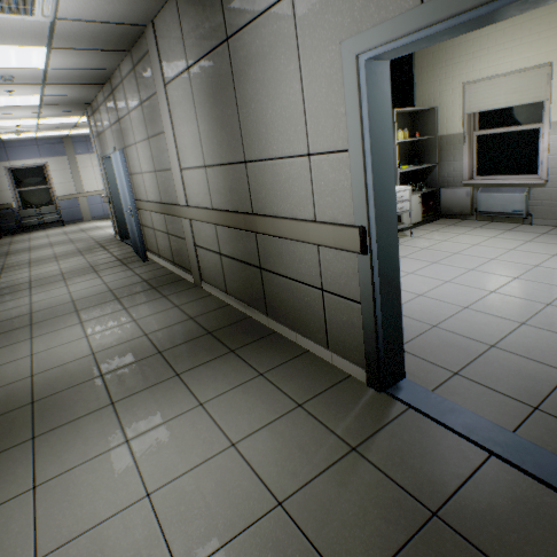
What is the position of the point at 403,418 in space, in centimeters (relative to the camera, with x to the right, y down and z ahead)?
(76, 84, 229)

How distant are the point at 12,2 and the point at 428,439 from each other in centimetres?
475

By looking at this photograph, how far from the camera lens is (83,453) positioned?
2.41 metres

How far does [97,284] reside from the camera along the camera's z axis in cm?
590

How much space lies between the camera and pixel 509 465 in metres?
1.90

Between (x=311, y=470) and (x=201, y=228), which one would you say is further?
(x=201, y=228)

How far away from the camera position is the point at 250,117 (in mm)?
2931

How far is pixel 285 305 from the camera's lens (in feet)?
10.9

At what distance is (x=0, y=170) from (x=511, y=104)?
51.2 feet

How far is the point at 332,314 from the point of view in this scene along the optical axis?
278 centimetres

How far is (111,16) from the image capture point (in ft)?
12.3

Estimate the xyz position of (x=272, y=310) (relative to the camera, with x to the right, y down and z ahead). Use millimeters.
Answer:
(-56, 289, 3582)

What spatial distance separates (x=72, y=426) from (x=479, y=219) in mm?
6802

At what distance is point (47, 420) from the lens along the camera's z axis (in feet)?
9.11

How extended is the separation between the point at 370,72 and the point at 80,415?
2975 mm

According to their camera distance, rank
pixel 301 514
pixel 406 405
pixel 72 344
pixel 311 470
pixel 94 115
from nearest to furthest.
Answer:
pixel 301 514, pixel 311 470, pixel 406 405, pixel 72 344, pixel 94 115

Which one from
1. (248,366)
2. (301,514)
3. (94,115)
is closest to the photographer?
(301,514)

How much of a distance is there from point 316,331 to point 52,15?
4019mm

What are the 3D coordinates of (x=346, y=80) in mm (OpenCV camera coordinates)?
(385, -1116, 1961)

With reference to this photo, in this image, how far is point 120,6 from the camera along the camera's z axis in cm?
353

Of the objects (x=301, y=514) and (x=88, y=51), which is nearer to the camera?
(x=301, y=514)

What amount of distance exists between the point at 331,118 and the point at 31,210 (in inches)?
589

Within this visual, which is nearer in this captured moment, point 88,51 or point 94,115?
point 88,51
